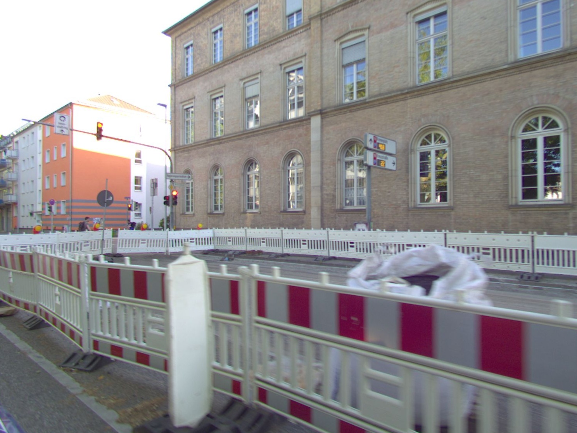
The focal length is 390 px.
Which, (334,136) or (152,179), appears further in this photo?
(152,179)

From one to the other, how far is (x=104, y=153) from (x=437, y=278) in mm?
37075

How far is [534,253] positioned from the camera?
9.33 meters

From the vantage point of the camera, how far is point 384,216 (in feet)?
47.6

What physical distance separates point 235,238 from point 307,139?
17.7 feet

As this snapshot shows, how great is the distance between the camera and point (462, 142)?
1253cm

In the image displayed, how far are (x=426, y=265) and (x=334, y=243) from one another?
127 inches

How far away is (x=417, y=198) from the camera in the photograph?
13758 millimetres

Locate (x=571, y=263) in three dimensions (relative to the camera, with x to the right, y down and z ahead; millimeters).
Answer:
(7751, 1244, 10426)

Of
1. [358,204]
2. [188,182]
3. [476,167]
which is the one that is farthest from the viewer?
[188,182]

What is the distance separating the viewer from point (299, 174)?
18.5 metres

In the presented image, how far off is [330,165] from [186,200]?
12054 mm

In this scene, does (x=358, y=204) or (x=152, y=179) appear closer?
(x=358, y=204)

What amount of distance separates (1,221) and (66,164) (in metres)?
29.1

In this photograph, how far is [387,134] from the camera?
1446 centimetres

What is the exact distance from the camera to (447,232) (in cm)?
1083

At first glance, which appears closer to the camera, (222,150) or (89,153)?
(222,150)

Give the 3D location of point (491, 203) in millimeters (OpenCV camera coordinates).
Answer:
(6346, -395, 11927)

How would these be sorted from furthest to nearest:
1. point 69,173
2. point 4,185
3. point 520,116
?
point 4,185 > point 69,173 > point 520,116

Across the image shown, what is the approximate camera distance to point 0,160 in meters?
54.8

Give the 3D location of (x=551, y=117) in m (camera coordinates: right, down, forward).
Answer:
(7.60, -2.77, 10.98)

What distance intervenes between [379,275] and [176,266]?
6.96 m

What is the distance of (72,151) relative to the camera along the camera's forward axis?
121 feet
